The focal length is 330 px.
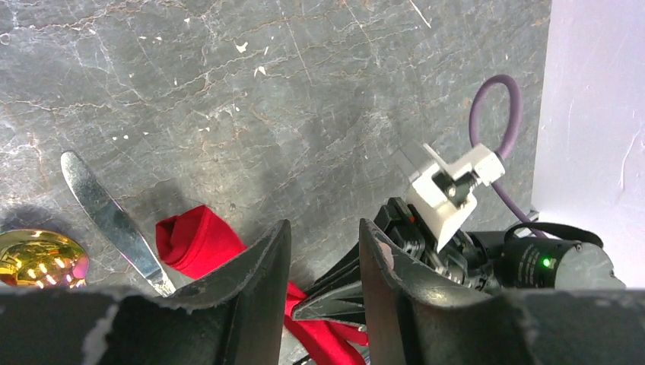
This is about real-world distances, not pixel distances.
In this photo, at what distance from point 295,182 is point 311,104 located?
0.267ft

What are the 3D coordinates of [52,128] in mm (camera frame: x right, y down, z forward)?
(-184, -37, 218)

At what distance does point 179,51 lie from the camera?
253mm

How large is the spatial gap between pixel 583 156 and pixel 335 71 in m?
0.57

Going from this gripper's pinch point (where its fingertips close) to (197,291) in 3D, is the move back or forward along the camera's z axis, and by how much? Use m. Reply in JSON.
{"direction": "back", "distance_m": 0.078}

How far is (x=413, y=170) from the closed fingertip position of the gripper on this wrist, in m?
0.10

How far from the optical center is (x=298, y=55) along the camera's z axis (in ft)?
1.03

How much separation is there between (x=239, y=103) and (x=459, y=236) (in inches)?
8.83

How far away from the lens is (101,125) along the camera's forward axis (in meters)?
0.23

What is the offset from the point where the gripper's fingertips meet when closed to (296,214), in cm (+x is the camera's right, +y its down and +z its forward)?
(-3.1, 1.4, 20.0)

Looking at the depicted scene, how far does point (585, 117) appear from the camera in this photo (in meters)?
0.61

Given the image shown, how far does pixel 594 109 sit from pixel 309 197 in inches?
22.98

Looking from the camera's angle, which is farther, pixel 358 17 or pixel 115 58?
pixel 358 17

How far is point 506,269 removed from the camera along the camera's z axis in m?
0.26

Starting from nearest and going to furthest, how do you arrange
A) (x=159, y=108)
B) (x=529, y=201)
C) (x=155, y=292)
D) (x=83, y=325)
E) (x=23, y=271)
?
1. (x=83, y=325)
2. (x=23, y=271)
3. (x=159, y=108)
4. (x=155, y=292)
5. (x=529, y=201)

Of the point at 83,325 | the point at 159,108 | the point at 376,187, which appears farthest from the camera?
the point at 376,187

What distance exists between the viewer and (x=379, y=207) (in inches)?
16.65

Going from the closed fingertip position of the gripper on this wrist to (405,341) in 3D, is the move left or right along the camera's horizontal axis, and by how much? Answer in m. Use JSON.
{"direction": "right", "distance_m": 0.016}

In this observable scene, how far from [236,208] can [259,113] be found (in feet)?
0.30

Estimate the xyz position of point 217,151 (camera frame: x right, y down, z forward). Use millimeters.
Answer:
(-96, -28, 286)

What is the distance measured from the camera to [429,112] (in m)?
0.44

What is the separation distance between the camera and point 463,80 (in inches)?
18.72

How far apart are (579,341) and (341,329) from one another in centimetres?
31.7

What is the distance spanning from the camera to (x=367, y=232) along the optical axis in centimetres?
12.2

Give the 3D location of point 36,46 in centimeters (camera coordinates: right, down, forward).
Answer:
(-18.4, -8.7, 20.5)

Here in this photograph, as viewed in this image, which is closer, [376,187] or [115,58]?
[115,58]

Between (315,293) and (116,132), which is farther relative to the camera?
(315,293)
